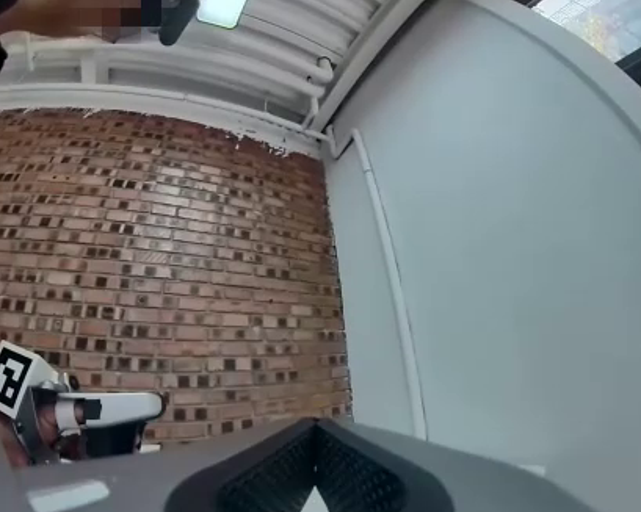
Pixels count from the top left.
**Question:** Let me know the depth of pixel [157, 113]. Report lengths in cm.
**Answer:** 119.3 centimeters

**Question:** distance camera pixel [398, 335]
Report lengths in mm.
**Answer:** 845 millimeters

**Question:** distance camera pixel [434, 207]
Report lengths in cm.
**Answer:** 82.9 centimeters

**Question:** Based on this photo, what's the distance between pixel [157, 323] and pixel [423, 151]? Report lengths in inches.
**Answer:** 48.6 inches

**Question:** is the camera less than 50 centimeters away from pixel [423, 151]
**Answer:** no

